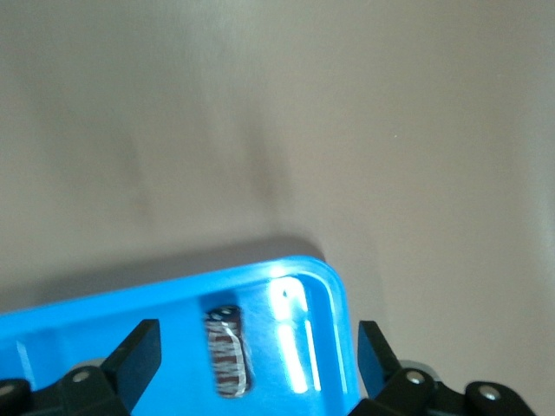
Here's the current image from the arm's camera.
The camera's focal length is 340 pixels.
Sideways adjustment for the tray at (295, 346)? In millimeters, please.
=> right 22 mm
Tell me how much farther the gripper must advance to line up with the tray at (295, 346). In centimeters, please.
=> 10.7 cm
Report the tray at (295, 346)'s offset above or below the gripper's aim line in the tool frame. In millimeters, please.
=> down 58 mm
